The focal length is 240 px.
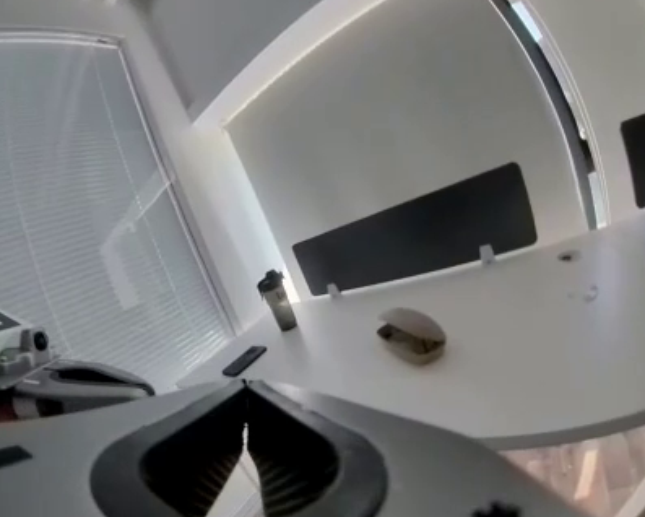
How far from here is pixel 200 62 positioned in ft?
3.076

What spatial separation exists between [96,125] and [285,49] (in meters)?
0.856

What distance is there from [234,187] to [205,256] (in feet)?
1.408

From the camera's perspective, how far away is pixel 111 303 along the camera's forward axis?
22.92 inches

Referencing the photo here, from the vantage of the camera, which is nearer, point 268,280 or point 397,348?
point 397,348

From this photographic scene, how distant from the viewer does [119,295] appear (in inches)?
24.07

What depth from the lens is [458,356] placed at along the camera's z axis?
0.432 metres

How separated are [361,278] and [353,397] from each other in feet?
1.732

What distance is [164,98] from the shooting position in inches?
36.74

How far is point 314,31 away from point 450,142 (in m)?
0.695

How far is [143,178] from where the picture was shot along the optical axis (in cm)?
77.9

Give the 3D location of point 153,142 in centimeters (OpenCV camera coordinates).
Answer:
(-71.5, -53.0, 84.7)

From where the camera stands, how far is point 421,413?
1.135ft

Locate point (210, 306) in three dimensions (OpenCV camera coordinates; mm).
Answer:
(-443, 199, 907)

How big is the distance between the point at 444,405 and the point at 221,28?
154.0 centimetres

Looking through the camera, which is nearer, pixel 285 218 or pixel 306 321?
pixel 306 321

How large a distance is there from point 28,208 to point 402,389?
1.081 metres

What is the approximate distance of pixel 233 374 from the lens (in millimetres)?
626

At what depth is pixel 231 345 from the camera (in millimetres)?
854

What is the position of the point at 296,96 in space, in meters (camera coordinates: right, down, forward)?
(-0.081, -0.722, 0.990)

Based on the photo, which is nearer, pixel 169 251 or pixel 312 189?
pixel 169 251
